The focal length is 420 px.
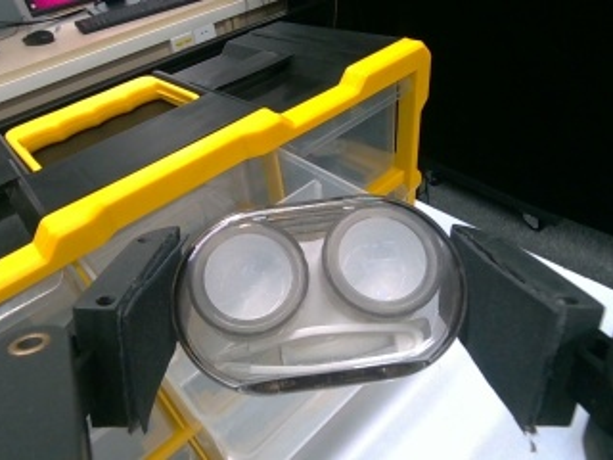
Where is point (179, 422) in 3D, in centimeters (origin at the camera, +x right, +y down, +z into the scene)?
(-9.0, 13.5, 28.5)

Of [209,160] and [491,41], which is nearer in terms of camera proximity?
[209,160]

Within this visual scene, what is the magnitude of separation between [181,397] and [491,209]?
157.2cm

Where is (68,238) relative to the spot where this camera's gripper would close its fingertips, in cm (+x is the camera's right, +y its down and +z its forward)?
(-10.0, -0.4, 5.3)

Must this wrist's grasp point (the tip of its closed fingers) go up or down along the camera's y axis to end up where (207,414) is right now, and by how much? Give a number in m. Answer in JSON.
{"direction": "down", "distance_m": 0.130}

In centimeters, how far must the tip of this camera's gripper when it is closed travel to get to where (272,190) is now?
14.2

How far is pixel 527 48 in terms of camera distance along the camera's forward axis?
1171 millimetres

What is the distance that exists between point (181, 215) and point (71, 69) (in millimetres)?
1083

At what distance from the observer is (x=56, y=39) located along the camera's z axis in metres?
1.216

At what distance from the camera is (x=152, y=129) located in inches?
9.00

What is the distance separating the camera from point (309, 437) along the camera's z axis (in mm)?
391

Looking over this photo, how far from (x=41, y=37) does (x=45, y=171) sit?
1316 mm

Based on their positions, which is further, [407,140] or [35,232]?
[407,140]

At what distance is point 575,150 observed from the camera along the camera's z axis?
4.083 ft

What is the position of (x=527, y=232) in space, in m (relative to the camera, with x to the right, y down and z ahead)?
(0.769, 0.010, 1.515)

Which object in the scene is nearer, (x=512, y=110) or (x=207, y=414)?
(x=207, y=414)

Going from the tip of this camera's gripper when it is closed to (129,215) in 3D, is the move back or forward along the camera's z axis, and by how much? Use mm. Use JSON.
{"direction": "forward", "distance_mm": 72}

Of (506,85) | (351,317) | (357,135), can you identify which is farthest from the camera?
(506,85)

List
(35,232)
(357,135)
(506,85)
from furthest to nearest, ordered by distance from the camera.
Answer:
(506,85)
(357,135)
(35,232)

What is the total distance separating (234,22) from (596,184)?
1204 millimetres

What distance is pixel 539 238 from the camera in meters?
1.490

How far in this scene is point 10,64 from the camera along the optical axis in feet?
3.562

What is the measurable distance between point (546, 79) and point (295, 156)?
1216mm

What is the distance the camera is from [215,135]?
213 millimetres

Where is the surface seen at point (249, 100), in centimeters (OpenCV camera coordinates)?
(-3.6, -8.2, 26.3)

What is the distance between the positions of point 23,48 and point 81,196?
1348mm

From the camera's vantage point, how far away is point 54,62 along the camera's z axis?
3.448ft
